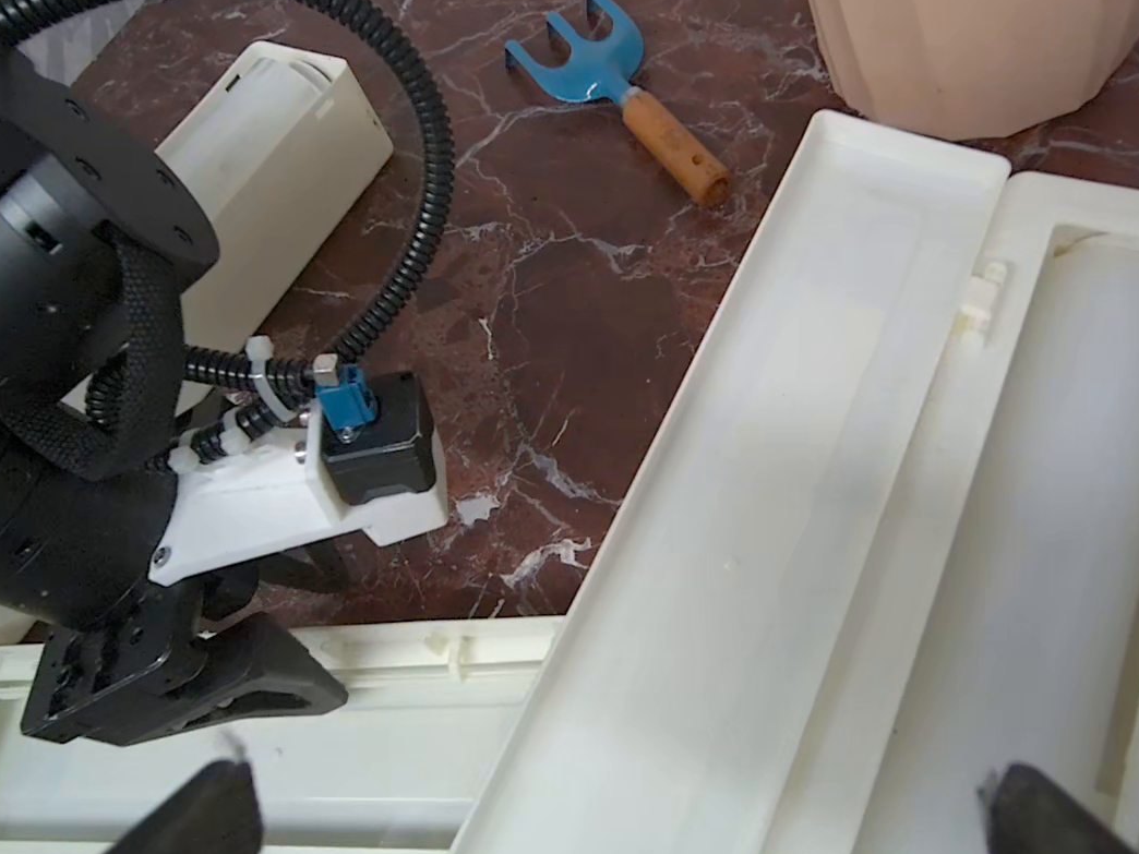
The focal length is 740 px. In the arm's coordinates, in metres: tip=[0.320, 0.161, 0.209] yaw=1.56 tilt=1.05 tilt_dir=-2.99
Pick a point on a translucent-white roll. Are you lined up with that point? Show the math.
Translucent-white roll: pixel (1063, 508)
Spot straight below the gripper: (733, 835)
Error right in the image ≈ 0.107 m
Error up in the image ≈ 0.083 m
Image right, in the arm's axes = (cos(yaw), sin(yaw)) = (cos(1.56), sin(1.56)) = (0.011, 1.000)
Image up, in the arm's axes = (-sin(yaw), cos(yaw)) = (-1.000, 0.011)
Move = error right · image right + error up · image up = 0.107 · (0.011, 1.000) + 0.083 · (-1.000, 0.011) = (-0.082, 0.108) m
New position = tip + move = (0.320, 0.161) + (-0.082, 0.108) = (0.238, 0.269) m
Length of the move = √((-0.082)² + 0.108²) = 0.136 m
Lined up (within 0.02 m)? 0.136 ≥ 0.02, so no
